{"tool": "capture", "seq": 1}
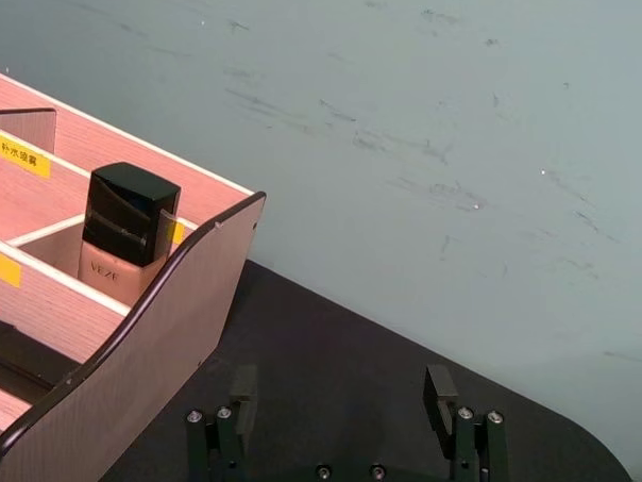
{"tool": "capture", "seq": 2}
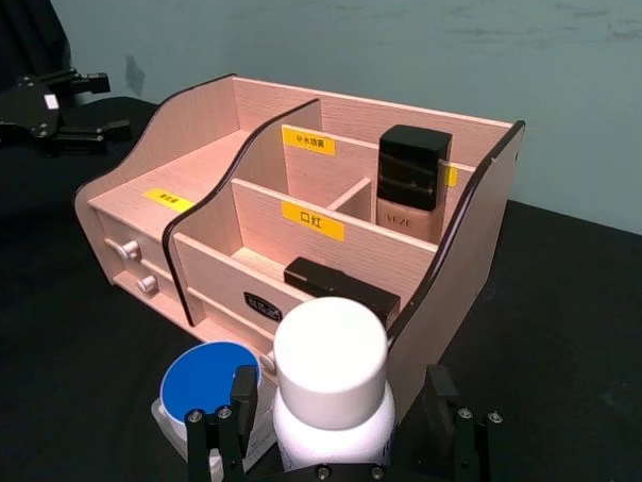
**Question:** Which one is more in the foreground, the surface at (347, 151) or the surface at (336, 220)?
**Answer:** the surface at (336, 220)

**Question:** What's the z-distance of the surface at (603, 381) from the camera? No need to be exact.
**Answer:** 27 centimeters

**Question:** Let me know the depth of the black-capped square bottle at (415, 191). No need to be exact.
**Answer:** 25 centimeters

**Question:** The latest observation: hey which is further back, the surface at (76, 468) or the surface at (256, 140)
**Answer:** the surface at (256, 140)

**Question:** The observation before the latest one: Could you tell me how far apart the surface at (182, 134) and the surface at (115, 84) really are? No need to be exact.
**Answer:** 10 centimeters

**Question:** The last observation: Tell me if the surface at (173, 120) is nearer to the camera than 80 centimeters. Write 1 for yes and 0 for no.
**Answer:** 1

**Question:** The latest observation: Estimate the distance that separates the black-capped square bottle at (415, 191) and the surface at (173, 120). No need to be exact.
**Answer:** 24 centimeters

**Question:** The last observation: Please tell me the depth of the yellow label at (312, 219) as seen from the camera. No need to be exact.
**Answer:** 27 centimeters

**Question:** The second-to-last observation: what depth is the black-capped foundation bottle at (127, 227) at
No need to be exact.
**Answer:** 21 centimeters

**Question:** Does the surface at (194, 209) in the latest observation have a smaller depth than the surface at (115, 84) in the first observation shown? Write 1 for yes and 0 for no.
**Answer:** 1

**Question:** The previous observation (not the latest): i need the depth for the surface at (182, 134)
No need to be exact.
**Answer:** 46 centimeters

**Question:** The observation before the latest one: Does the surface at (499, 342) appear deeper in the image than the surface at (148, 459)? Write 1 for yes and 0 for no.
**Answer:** 1

